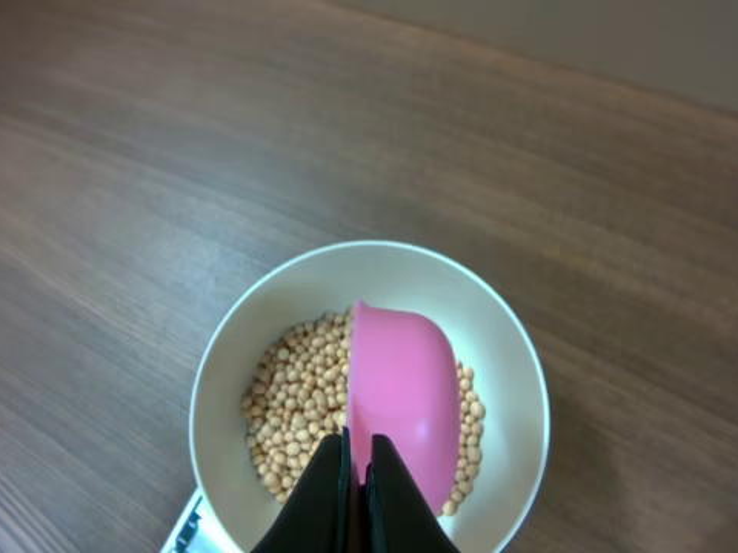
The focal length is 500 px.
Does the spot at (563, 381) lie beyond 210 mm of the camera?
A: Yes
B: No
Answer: A
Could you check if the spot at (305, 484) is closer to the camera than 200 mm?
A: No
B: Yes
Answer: B
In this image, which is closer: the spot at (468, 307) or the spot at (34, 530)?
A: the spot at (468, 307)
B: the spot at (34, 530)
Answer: A
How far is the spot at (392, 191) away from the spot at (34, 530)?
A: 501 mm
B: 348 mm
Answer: B
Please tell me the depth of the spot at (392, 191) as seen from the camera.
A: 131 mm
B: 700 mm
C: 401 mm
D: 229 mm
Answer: C
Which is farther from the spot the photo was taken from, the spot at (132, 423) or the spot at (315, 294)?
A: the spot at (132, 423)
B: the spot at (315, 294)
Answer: A
